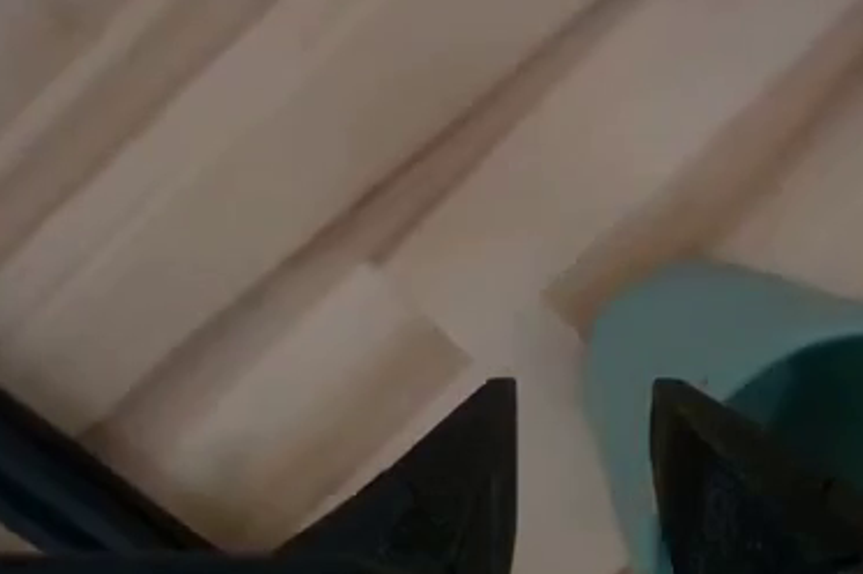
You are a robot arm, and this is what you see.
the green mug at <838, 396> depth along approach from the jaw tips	10.0 centimetres
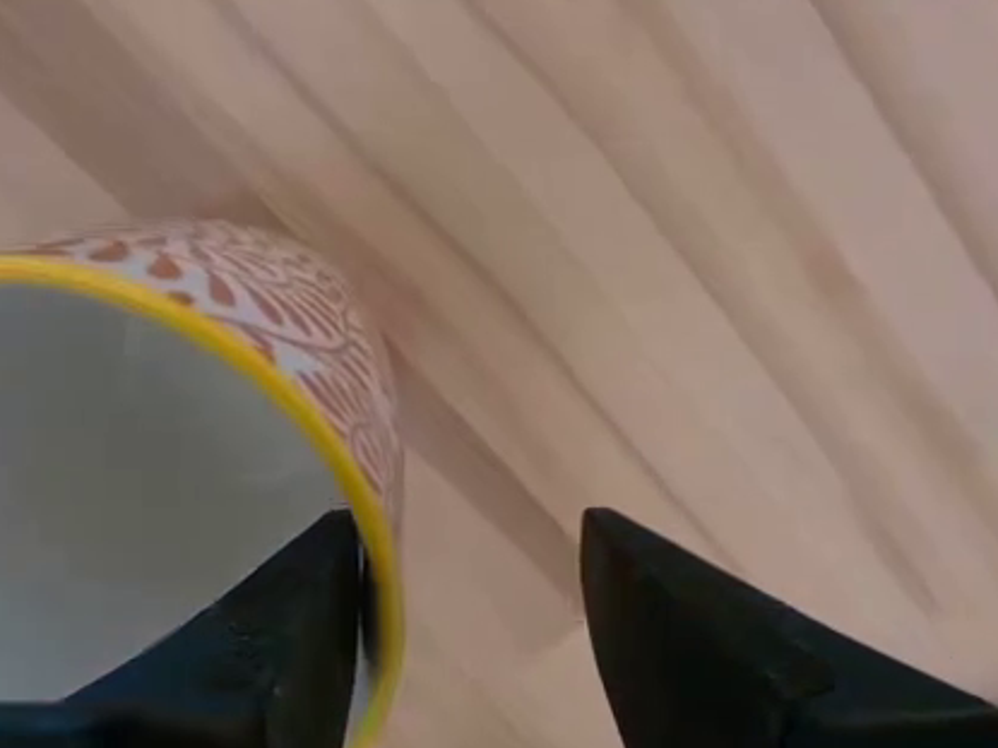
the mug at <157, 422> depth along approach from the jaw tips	8.0 centimetres
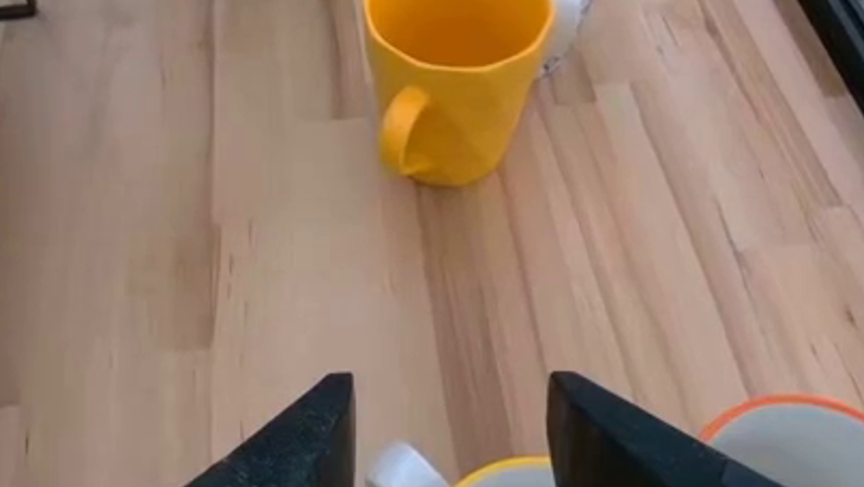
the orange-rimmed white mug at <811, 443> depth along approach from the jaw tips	9.8 centimetres
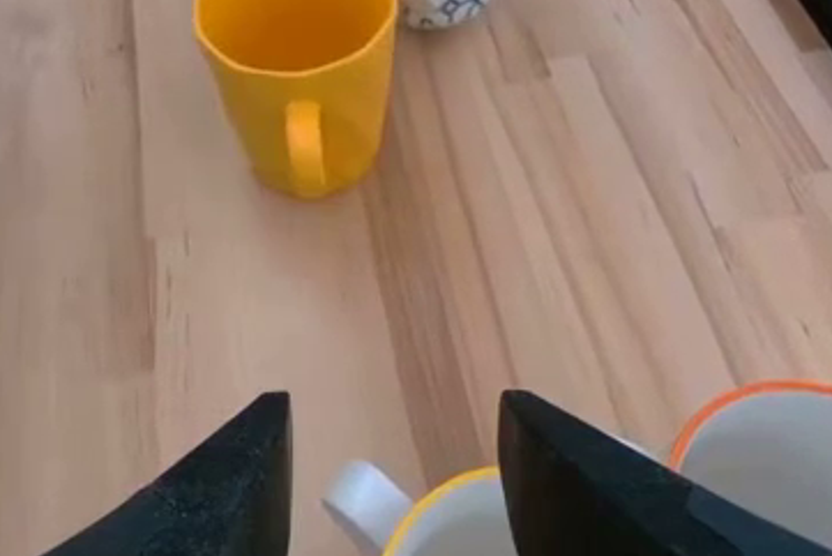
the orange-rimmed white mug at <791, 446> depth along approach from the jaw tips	10.0 centimetres
